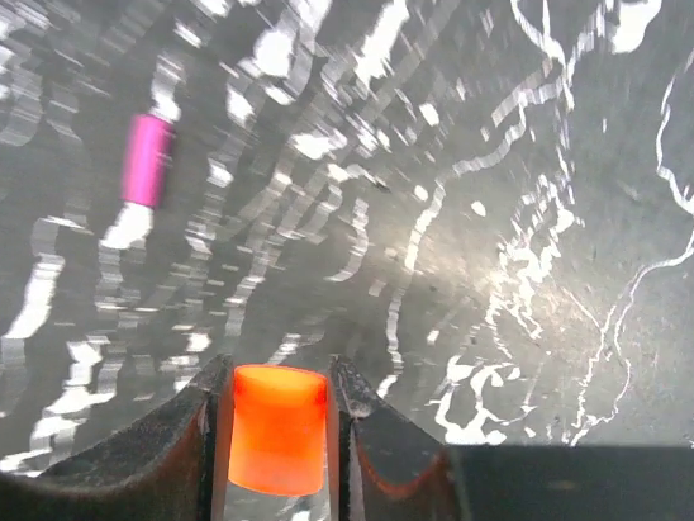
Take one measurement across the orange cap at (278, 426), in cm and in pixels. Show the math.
Real size ~ 3.4 cm
Edges: (275, 494), (281, 366)
Size in pixels = sqrt((281 - 275)**2 + (494 - 366)**2) = 128 px
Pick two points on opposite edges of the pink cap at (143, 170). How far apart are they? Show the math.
Real size ~ 4.4 cm
Edges: (138, 204), (153, 115)
Size in pixels = sqrt((153 - 138)**2 + (204 - 115)**2) = 90 px
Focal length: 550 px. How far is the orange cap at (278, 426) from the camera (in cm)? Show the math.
Distance from the camera = focal length * real size / size in pixels = 550 * 3.4 / 128 = 14.6 cm
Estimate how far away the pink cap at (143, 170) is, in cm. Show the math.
Distance from the camera = focal length * real size / size in pixels = 550 * 4.4 / 90 = 26.9 cm
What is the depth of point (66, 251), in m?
0.286
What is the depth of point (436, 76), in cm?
25.2
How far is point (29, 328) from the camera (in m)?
0.291
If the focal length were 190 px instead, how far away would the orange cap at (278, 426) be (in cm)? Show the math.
Distance from the camera = focal length * real size / size in pixels = 190 * 3.4 / 128 = 5.0 cm
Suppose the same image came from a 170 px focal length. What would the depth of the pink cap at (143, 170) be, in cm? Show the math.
Distance from the camera = focal length * real size / size in pixels = 170 * 4.4 / 90 = 8.3 cm
